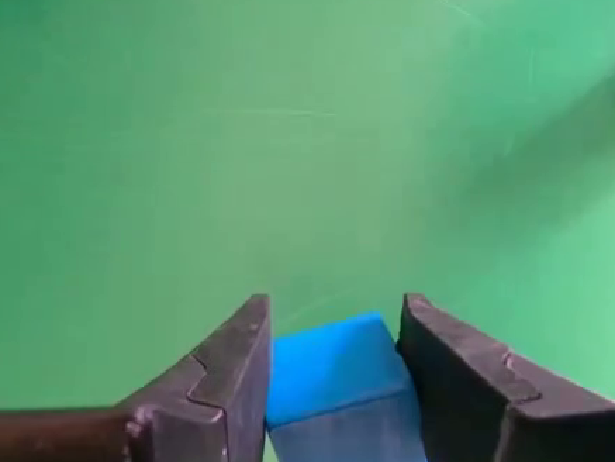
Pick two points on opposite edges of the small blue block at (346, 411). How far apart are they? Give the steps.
Real span ≈ 2.9 cm
Edge pixels: (268, 428), (415, 397)
Apparent span = √((415 - 268)² + (428 - 397)²) = 150 px
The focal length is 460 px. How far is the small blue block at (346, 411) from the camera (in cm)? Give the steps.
Distance from the camera = focal length · real span / apparent span = 460 · 2.9 / 150 = 8.9 cm
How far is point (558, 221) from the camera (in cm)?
18.1
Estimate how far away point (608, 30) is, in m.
0.193
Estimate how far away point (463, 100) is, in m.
0.192
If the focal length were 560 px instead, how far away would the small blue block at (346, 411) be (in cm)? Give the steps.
Distance from the camera = focal length · real span / apparent span = 560 · 2.9 / 150 = 10.8 cm
